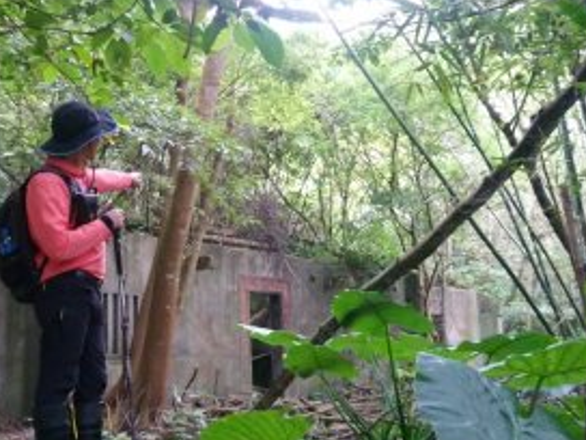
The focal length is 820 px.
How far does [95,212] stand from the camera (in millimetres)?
3143

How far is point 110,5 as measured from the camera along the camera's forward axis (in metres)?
2.87

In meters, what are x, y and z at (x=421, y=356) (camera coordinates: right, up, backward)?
(0.31, -0.34, -2.09)

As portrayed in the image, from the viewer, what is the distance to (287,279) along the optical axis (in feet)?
41.8

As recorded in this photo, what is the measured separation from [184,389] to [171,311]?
2.41 metres

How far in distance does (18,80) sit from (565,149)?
247 centimetres

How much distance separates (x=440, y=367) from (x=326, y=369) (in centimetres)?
90

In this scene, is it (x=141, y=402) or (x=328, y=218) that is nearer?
(x=141, y=402)

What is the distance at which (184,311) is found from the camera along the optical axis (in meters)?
10.6

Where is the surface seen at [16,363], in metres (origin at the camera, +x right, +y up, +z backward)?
(-2.97, -1.55, -8.49)

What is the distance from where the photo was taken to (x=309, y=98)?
11749 millimetres

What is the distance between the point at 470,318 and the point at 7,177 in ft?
39.8

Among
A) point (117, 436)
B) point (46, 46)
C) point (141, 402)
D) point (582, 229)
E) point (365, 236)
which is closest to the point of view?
point (46, 46)

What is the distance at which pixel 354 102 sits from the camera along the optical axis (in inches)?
467

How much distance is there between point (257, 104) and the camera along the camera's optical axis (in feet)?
33.5

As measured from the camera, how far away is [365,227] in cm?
1341

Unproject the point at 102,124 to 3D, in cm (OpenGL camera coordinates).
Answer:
(-75, 38, -319)

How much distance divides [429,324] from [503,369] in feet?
1.09

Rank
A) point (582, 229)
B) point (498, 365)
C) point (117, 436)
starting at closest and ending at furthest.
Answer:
point (498, 365) → point (582, 229) → point (117, 436)

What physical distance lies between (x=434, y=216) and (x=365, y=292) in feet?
33.3

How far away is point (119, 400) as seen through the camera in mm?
7354

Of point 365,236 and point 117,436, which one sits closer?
point 117,436

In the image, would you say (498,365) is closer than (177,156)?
Yes
